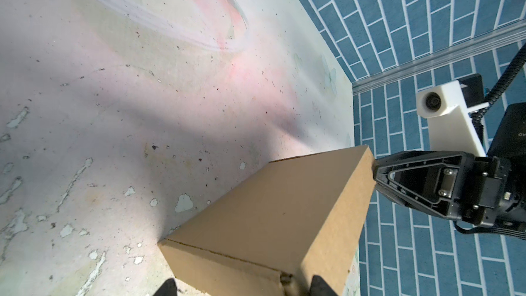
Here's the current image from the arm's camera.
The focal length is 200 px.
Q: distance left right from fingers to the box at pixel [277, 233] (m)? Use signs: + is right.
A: +0.023
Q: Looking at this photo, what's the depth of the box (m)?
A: 0.123
